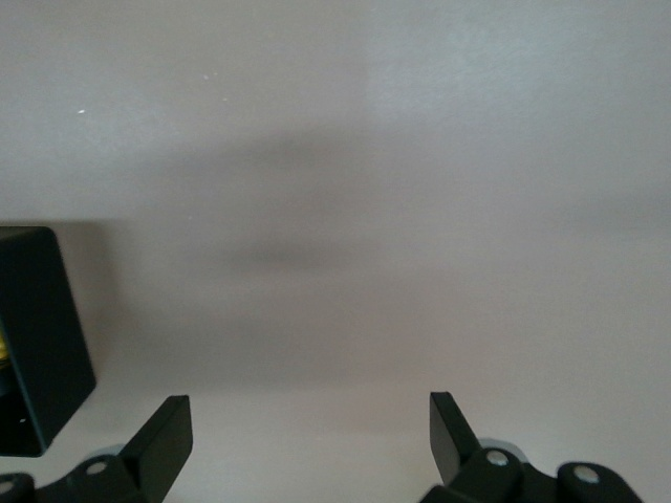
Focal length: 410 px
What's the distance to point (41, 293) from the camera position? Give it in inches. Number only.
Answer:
17.2
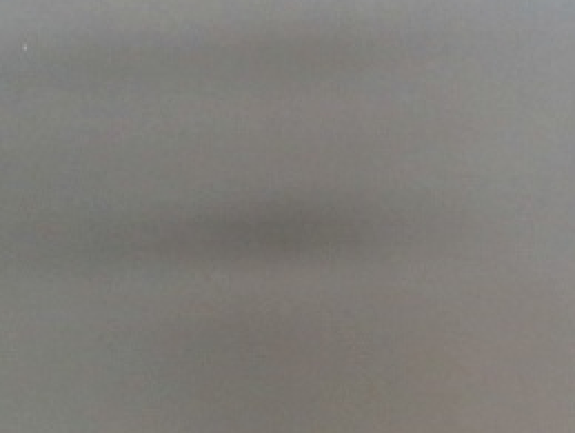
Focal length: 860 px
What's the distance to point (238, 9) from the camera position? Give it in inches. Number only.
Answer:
20.1
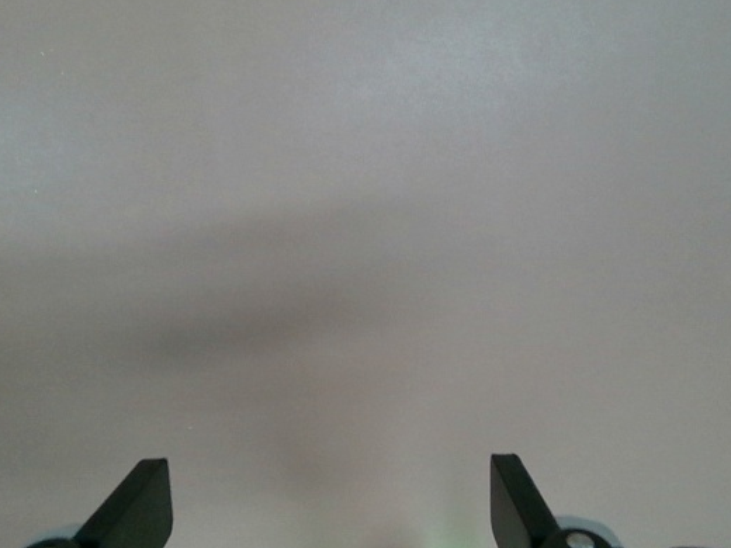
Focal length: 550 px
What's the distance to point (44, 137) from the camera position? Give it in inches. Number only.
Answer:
22.6
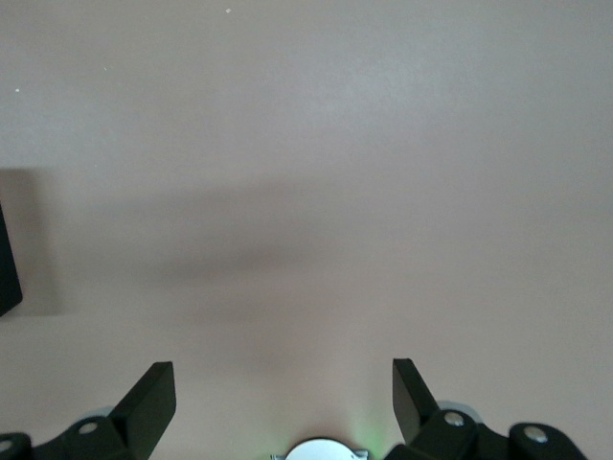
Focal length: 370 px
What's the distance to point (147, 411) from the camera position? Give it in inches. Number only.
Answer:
4.9
